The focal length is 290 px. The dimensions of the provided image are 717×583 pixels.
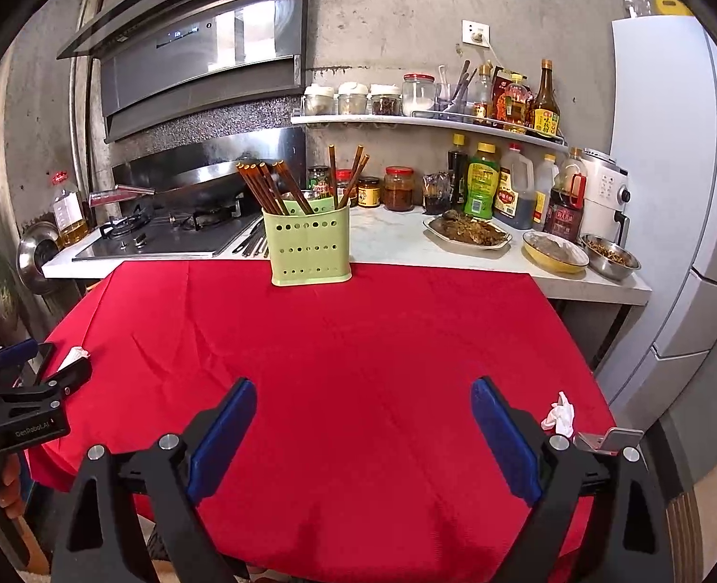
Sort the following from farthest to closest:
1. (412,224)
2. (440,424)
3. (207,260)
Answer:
(412,224), (207,260), (440,424)

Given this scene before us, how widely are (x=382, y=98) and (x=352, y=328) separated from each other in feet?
2.116

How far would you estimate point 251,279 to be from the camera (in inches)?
20.62

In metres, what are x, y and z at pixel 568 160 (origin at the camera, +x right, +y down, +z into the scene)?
(0.590, -0.377, 0.606)

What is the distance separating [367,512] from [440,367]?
7.96 inches

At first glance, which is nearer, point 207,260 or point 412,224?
point 207,260

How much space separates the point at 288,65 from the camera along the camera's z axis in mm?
680

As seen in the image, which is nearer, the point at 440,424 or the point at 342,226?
the point at 440,424

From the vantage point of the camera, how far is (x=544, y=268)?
580 millimetres

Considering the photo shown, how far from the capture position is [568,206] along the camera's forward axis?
635 millimetres

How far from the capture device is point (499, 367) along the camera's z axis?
1.143 feet

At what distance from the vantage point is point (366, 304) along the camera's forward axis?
465 millimetres

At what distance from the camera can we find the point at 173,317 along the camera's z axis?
427 millimetres

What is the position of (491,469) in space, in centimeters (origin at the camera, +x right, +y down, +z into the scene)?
(13.4, 17.8, 23.3)

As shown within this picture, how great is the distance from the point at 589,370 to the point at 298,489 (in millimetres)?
420

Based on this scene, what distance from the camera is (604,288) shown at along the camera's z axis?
1.806 feet

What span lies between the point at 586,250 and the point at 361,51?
2.853 feet

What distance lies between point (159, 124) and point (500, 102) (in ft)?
3.936

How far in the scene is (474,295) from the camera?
486mm

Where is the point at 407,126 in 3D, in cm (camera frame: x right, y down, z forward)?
(15.0, -51.6, 79.8)

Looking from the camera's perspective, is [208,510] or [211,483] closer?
[211,483]

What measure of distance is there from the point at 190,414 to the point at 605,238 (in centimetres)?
108.8

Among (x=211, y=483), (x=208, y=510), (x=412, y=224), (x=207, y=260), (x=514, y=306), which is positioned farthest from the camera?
(x=412, y=224)
